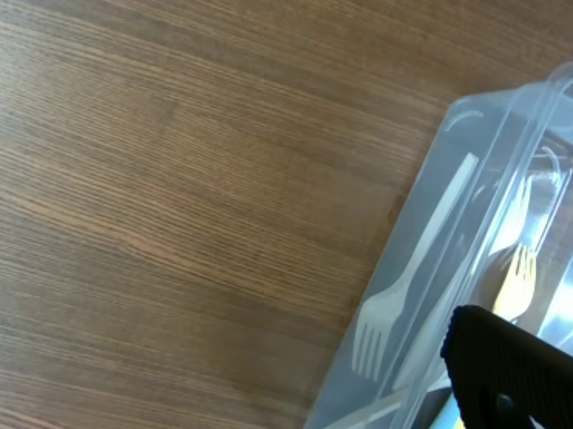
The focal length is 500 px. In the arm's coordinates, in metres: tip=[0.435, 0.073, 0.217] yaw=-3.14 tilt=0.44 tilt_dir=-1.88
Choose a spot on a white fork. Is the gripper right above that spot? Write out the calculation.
White fork: pixel (380, 310)
Going straight down, the gripper lands at: (163, 190)
Error right in the picture ≈ 0.150 m
Error up in the picture ≈ -0.085 m
Picture right, in the arm's axes = (cos(yaw), sin(yaw)) = (cos(-3.14), sin(-3.14)) = (-1.000, -0.002)
Picture up, in the arm's axes = (-sin(yaw), cos(yaw)) = (0.002, -1.000)
Move = error right · picture right + error up · picture up = 0.150 · (-1.000, -0.002) + (-0.085) · (0.002, -1.000) = (-0.150, 0.085) m
New position = tip + move = (0.435, 0.073) + (-0.150, 0.085) = (0.285, 0.158) m
Distance to move = √((-0.150)² + 0.085²) = 0.172 m
Lined up (within 0.02 m)? 0.172 ≥ 0.02, so no
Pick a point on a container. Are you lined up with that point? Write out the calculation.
Container: pixel (566, 167)
Going straight down, the gripper lands at: (163, 190)
Error right in the picture ≈ 0.287 m
Error up in the picture ≈ 0.015 m
Picture right, in the arm's axes = (cos(yaw), sin(yaw)) = (cos(-3.14), sin(-3.14)) = (-1.000, -0.002)
Picture up, in the arm's axes = (-sin(yaw), cos(yaw)) = (0.002, -1.000)
Move = error right · picture right + error up · picture up = 0.287 · (-1.000, -0.002) + 0.015 · (0.002, -1.000) = (-0.287, -0.016) m
New position = tip + move = (0.435, 0.073) + (-0.287, -0.016) = (0.148, 0.057) m
Distance to move = √((-0.287)² + (-0.016)²) = 0.287 m
Lined up (within 0.02 m)? 0.287 ≥ 0.02, so no
